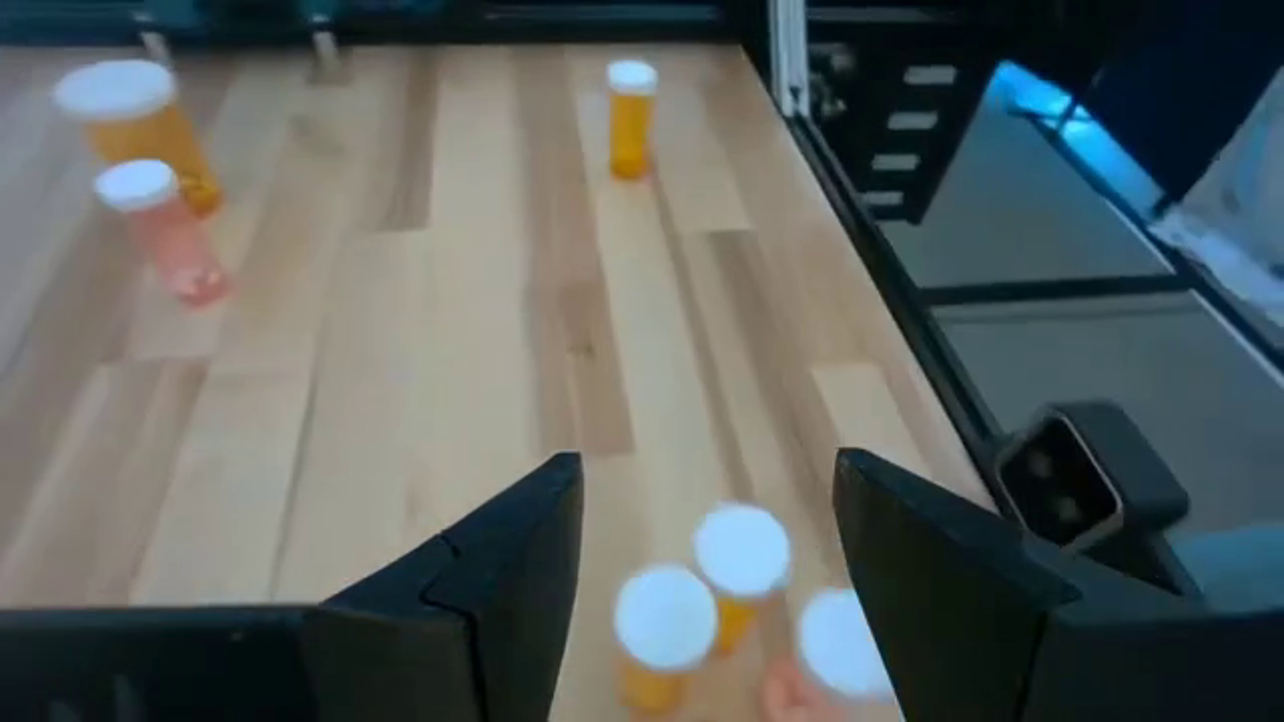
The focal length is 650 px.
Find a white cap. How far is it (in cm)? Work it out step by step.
Pixel: (667, 610)
Edges: (666, 564), (666, 670)
Size in the image = 670 - 564 = 106 px
Real size ~ 2.6 cm
Distance = focal length * real size / size in the image = 650 * 2.6 / 106 = 15.9 cm
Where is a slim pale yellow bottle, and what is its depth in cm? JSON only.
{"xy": [117, 93], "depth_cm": 29.3}
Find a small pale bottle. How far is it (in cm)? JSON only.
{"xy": [135, 187], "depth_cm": 25.7}
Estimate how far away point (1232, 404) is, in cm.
139.8
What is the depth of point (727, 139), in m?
0.423
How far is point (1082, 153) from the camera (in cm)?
202.9
